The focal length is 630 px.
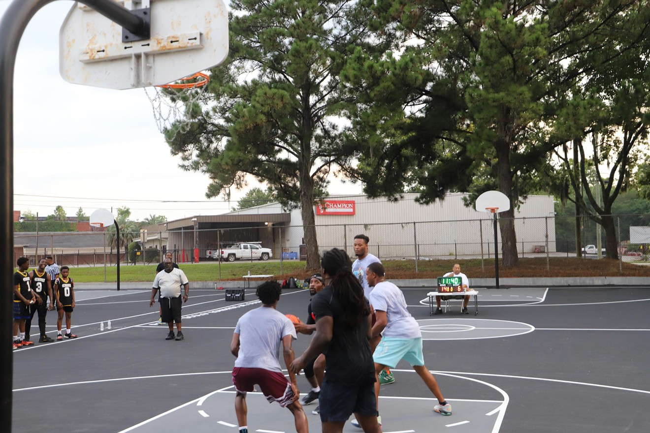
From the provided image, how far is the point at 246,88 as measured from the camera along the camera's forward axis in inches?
1219

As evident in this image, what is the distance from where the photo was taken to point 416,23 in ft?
88.4

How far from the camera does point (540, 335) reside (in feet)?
43.4

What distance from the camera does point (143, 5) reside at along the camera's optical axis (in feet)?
12.9

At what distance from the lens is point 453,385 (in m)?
8.95

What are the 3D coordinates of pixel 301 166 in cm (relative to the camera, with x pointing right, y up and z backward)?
(-124, 268, -3369)

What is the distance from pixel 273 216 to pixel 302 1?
3029 cm

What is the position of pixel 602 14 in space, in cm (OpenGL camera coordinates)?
(1131, 824, -2586)

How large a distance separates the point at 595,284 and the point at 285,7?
18.5 metres

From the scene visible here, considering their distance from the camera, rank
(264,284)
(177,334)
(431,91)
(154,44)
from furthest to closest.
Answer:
(431,91) > (177,334) > (264,284) > (154,44)

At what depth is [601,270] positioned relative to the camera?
1103 inches

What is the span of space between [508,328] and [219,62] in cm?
1191

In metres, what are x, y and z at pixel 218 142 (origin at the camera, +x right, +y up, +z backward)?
(-5.80, 4.03, -34.53)

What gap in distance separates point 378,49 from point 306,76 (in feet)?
12.1

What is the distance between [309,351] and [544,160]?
1091 inches

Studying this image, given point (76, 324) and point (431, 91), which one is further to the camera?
point (431, 91)

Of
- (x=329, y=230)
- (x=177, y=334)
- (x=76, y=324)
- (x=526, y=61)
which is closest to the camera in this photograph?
(x=177, y=334)

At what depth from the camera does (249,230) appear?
61.0 m

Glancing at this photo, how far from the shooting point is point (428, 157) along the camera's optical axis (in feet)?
99.9

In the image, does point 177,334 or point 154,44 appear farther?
point 177,334

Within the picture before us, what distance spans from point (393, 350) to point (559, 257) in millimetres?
29733

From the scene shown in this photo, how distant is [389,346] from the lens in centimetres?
736

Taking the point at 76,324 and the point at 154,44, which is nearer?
the point at 154,44
